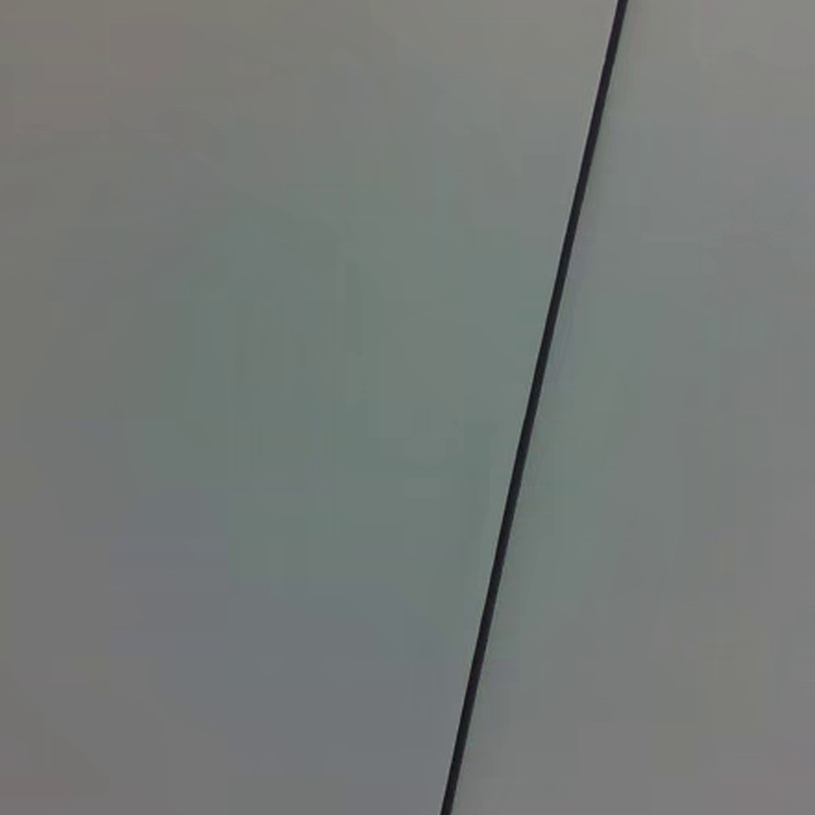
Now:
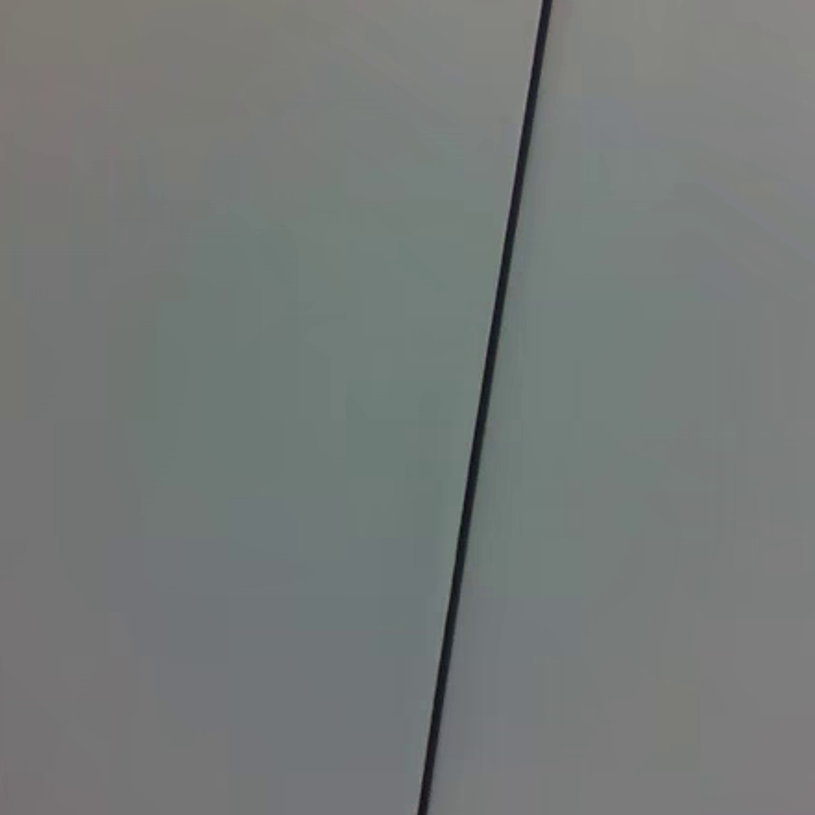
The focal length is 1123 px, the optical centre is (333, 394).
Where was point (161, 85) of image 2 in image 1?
[241, 85]
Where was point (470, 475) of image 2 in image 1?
[514, 476]
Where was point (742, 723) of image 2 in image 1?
[765, 732]
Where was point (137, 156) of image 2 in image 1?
[215, 151]
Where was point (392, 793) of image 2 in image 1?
[422, 776]
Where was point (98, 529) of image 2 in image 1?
[157, 503]
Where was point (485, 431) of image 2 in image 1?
[531, 434]
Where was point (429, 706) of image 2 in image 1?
[462, 696]
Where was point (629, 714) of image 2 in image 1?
[656, 716]
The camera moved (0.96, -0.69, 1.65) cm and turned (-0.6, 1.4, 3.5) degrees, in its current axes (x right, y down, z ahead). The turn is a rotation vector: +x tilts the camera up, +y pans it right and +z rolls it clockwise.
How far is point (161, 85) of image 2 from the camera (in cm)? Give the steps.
Match in image 1: (241, 85)
Lens distortion: small
Corrected for the turn = (241, 85) rotated by (0.6, -1.4, -3.5) degrees = (194, 79)
Disparity in x = 194 - 161 = 33 px
Pixels from centre = 194 - 333 = -139 px
Depth = (focal length · move right - pixels from centre · move ahead) / disparity = (1123 · 0.96 - (-139) · 1.65) / 33 = (1078.08 - (-229.35)) / 33 = 1307.43 / 33 = 39.6 cm
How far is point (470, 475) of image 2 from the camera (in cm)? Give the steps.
Match in image 1: (514, 476)
Lens distortion: small
Corrected for the turn = (514, 476) rotated by (0.6, -1.4, -3.5) degrees = (490, 454)
Disparity in y = 454 - 475 = -21 px
Pixels from centre = 454 - 394 = 60 px
Depth = (focal length · move down - pixels from centre · move ahead) / disparity = (1123 · (-0.69) - 60 · 1.65) / (-21) = (-774.87 - 99) / (-21) = -873.87 / (-21) = 41.6 cm
